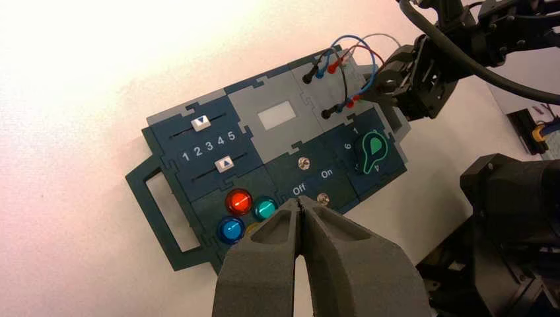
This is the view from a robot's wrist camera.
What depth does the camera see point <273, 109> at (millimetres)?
383 millimetres or so.
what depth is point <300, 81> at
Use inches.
Approximately 15.9 inches.
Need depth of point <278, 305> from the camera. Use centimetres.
Somewhere near 6.8 centimetres.
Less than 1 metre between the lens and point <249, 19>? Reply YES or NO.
YES.
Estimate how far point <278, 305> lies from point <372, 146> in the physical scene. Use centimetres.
My estimate is 35.9 centimetres.
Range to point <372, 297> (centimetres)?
Close to 6.9 centimetres.
